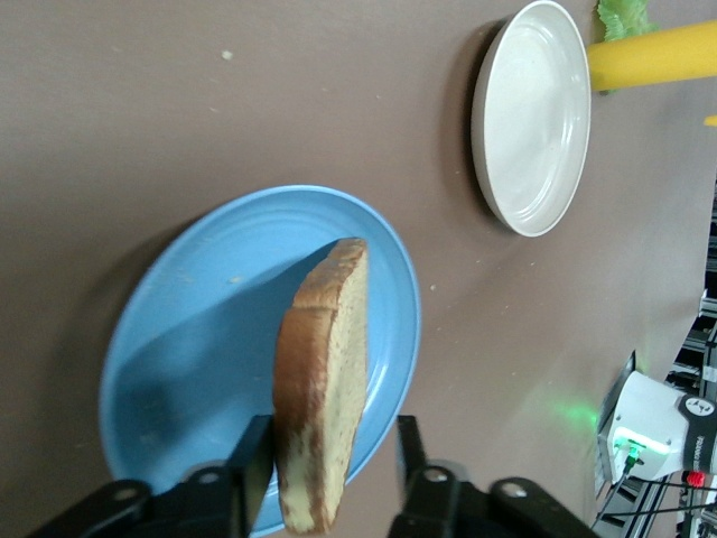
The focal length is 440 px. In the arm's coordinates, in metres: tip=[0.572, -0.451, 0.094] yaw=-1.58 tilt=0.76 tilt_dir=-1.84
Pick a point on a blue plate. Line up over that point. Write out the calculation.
Blue plate: pixel (180, 370)
Spot straight below the gripper: (328, 433)
Error right in the picture ≈ -0.023 m
Error up in the picture ≈ 0.002 m
Picture right, in the arm's axes = (cos(yaw), sin(yaw)) = (cos(-1.58), sin(-1.58)) = (-0.009, -1.000)
Picture up, in the arm's axes = (-sin(yaw), cos(yaw)) = (1.000, -0.009)
Move = error right × picture right + error up × picture up = -0.023 × (-0.009, -1.000) + 0.002 × (1.000, -0.009) = (0.002, 0.023) m
Goal = tip + move = (0.572, -0.451) + (0.002, 0.023) = (0.574, -0.428) m
Length of the move = √(0.002² + 0.023²) = 0.023 m
Already lined up (within 0.02 m)? 0.023 ≥ 0.02, so no
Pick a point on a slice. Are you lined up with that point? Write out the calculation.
Slice: pixel (323, 382)
Spot straight below the gripper: (328, 433)
Error right in the picture ≈ -0.007 m
Error up in the picture ≈ 0.028 m
Picture right, in the arm's axes = (cos(yaw), sin(yaw)) = (cos(-1.58), sin(-1.58)) = (-0.009, -1.000)
Picture up, in the arm's axes = (-sin(yaw), cos(yaw)) = (1.000, -0.009)
Move = error right × picture right + error up × picture up = -0.007 × (-0.009, -1.000) + 0.028 × (1.000, -0.009) = (0.028, 0.007) m
Goal = tip + move = (0.572, -0.451) + (0.028, 0.007) = (0.600, -0.444) m
Length of the move = √(0.028² + 0.007²) = 0.029 m
Lined up (within 0.02 m)? 0.029 ≥ 0.02, so no
